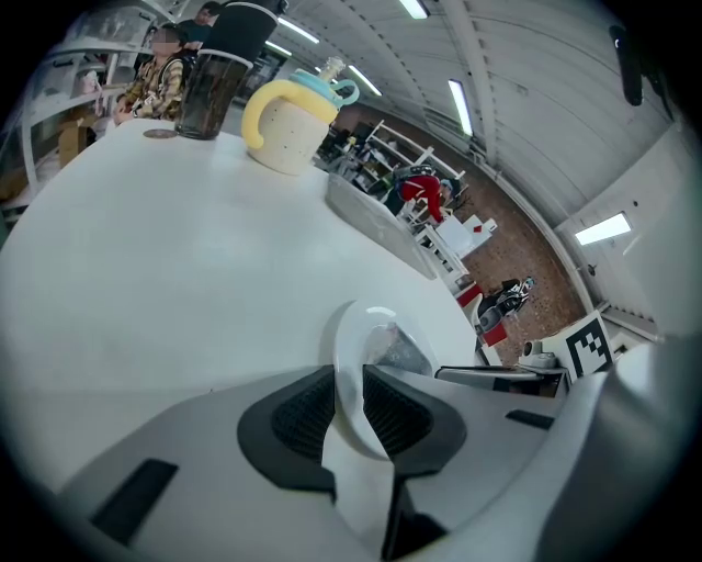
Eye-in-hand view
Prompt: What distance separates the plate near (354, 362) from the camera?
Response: 11.7 cm

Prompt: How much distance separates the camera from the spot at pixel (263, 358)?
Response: 9.1 cm

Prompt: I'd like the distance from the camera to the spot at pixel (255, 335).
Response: 9.5 cm

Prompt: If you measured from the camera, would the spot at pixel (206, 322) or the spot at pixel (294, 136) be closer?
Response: the spot at pixel (206, 322)

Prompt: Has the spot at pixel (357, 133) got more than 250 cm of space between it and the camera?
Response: yep

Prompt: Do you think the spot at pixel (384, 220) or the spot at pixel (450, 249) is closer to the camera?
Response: the spot at pixel (384, 220)

